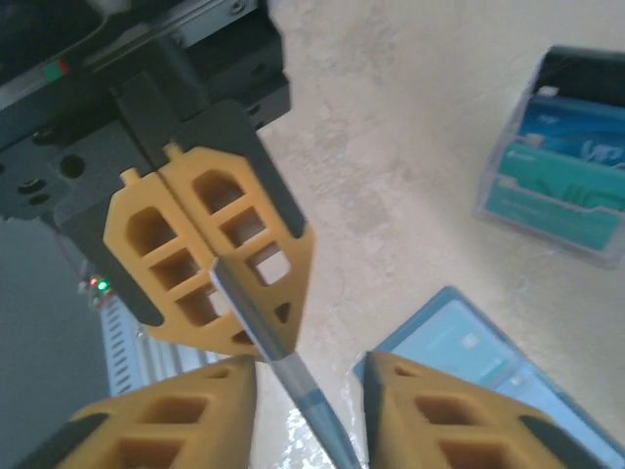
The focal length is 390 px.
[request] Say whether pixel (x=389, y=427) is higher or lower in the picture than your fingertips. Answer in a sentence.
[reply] Pixel (x=389, y=427) is lower in the picture.
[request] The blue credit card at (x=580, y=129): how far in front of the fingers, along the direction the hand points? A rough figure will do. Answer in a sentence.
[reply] The gripper's remaining advance to be level with the blue credit card at (x=580, y=129) is 21 centimeters.
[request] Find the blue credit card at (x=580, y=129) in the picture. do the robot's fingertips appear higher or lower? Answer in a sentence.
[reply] The robot's fingertips are lower in the picture.
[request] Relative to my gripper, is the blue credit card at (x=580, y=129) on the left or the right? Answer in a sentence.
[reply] Measured against the claw, the blue credit card at (x=580, y=129) lies right.
